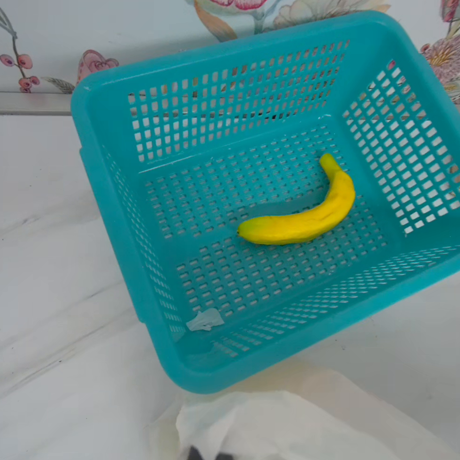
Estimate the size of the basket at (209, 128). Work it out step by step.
Physical size ≈ 26.2 cm
Edges: (216, 45), (355, 322)
Size in pixels = sqrt((355 - 216)^2 + (322 - 45)^2) = 310 px
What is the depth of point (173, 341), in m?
0.233
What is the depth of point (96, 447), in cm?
29.4
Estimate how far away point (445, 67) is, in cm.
44.3
